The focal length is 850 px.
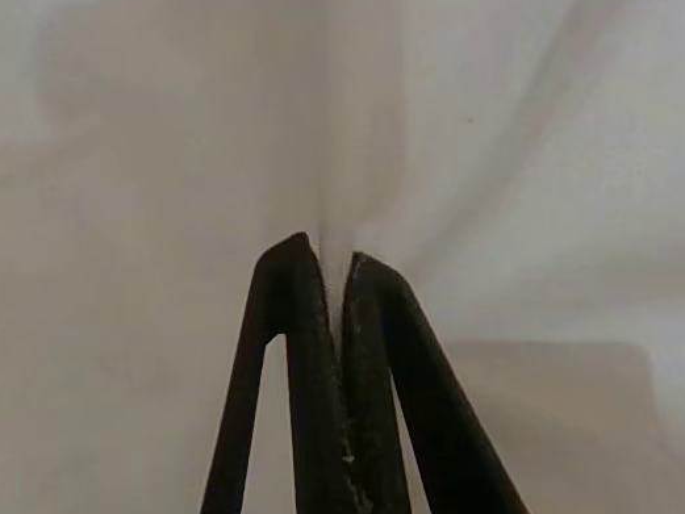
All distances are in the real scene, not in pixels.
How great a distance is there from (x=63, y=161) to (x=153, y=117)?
23 mm

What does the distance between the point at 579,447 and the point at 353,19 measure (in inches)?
3.77

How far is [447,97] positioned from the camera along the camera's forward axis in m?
0.174

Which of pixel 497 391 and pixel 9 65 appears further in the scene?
pixel 9 65

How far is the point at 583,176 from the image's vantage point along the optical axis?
171 millimetres

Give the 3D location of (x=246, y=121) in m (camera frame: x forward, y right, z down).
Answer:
(0.182, -0.021, -0.028)

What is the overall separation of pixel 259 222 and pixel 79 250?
0.133ft

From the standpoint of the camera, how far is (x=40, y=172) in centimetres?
18.7

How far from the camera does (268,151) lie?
18.0 centimetres

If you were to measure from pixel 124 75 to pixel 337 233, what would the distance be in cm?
6.1

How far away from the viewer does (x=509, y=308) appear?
0.552ft

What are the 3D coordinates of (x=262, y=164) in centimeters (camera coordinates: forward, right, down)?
(18.0, -1.7, -1.9)

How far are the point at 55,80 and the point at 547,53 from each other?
0.106 meters

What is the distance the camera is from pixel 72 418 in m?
0.177

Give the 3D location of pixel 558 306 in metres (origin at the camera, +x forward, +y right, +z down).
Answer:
(0.168, 0.041, 0.010)

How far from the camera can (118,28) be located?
0.622ft

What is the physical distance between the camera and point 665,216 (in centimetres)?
17.1

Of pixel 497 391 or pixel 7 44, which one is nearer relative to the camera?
pixel 497 391

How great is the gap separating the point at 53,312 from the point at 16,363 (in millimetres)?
14

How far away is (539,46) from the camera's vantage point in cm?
17.4
